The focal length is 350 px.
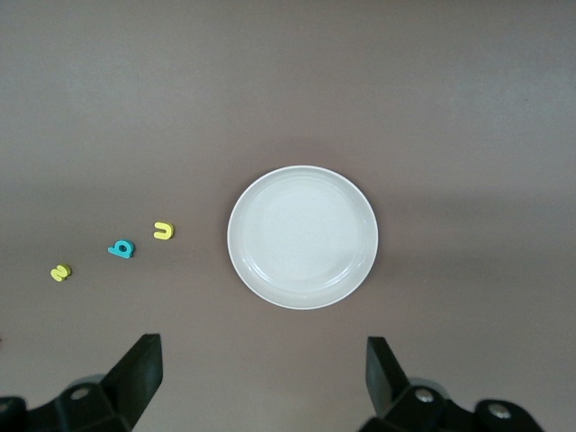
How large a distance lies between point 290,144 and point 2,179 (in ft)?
1.33

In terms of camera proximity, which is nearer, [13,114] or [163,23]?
[163,23]

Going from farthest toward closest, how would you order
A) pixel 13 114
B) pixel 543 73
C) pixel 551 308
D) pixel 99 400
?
pixel 551 308, pixel 13 114, pixel 543 73, pixel 99 400

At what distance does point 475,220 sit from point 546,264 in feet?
0.40

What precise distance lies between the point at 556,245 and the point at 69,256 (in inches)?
27.03

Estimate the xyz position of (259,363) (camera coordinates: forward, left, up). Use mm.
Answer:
(533, 47, -224)

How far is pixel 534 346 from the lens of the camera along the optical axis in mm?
508

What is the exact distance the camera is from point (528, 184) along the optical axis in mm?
453

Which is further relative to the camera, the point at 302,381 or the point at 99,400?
the point at 302,381

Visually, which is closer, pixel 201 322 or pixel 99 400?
pixel 99 400

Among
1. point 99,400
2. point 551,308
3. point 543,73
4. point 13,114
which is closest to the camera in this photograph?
point 99,400

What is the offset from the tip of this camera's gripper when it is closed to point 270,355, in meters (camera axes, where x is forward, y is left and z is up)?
(0.366, 0.019, -0.150)

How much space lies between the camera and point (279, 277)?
0.49m

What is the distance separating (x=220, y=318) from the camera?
51.8cm

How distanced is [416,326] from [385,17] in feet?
1.36

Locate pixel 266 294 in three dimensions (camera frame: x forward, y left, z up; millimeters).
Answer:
(488, 33, -108)

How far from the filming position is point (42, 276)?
1.684ft

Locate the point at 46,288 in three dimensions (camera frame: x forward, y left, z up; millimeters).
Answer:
(517, 366, -107)

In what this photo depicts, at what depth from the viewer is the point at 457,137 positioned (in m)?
0.44

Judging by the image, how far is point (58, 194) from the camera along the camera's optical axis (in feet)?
1.58

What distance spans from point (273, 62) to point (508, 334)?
0.50m

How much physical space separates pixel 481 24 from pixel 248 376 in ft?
1.89

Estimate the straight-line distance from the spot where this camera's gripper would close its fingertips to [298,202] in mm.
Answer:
315

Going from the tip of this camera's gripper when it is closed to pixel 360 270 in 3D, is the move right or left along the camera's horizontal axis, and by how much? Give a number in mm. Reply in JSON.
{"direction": "right", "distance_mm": 106}

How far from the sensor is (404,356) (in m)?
0.52

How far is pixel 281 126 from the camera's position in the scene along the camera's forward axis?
0.45 metres

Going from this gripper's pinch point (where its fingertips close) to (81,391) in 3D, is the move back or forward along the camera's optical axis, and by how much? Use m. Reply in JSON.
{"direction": "back", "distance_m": 0.058}
